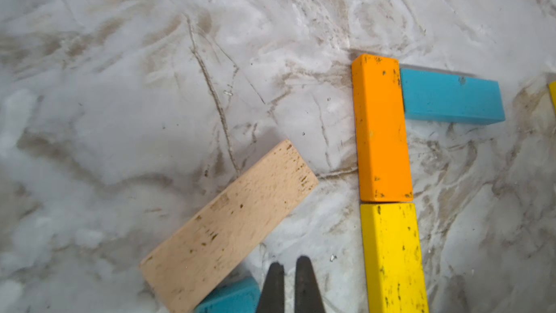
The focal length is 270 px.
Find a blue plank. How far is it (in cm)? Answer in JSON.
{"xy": [441, 97], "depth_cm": 18.8}
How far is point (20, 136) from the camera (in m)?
0.127
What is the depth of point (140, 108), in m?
0.144
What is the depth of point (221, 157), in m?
0.151
